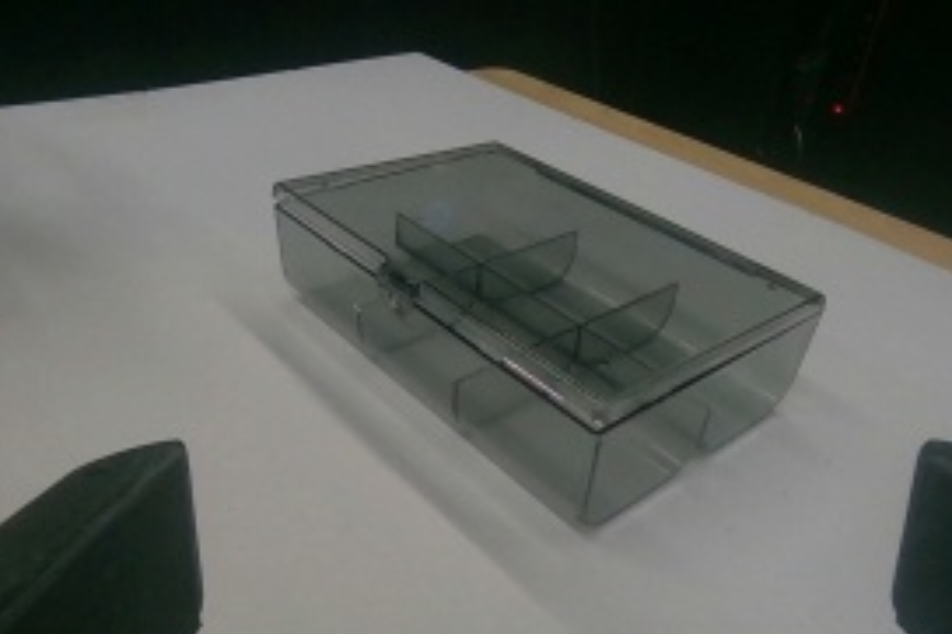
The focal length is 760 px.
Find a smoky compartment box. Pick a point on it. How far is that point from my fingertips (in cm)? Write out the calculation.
Where the fingertips would meet: at (525, 464), depth ≈ 11.2 cm
Smoky compartment box: at (593, 338), depth ≈ 28.5 cm
Forward = object depth - fingertip depth = 28.5 - 11.2 = 17.3 cm
Right of the fingertips ≈ 3.9 cm
Down from the fingertips ≈ -3.7 cm
Straight-line distance = sqrt(forward^2 + right^2 + down^2) = sqrt(17.3^2 + 3.9^2 + (-3.7)^2) = 18.1 cm
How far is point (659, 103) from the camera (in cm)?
159.9
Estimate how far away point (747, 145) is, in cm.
186.6
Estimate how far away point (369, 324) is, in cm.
28.7
